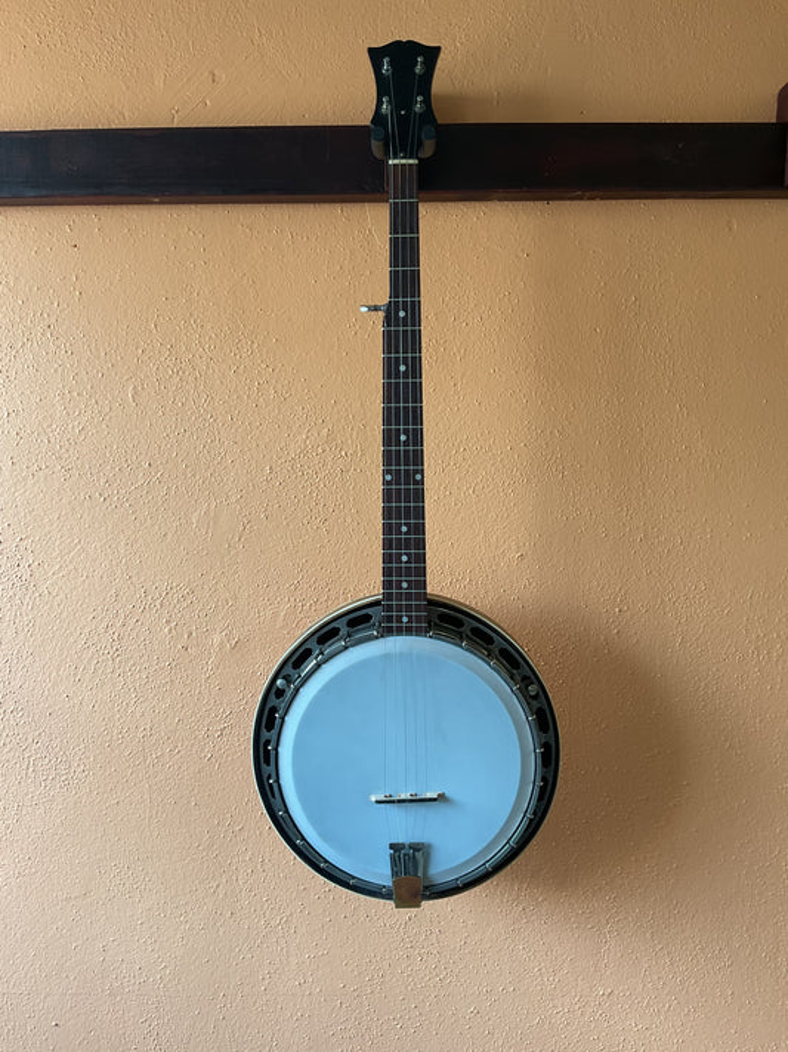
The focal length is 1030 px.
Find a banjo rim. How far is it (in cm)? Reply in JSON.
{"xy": [444, 629], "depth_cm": 109.9}
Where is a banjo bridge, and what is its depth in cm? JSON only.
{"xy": [407, 798], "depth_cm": 109.6}
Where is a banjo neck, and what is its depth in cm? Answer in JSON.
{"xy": [404, 413], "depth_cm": 109.2}
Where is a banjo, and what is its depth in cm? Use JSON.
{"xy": [407, 662], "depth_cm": 107.8}
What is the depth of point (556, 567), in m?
1.225
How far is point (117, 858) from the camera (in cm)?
125.4
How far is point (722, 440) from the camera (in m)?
1.216
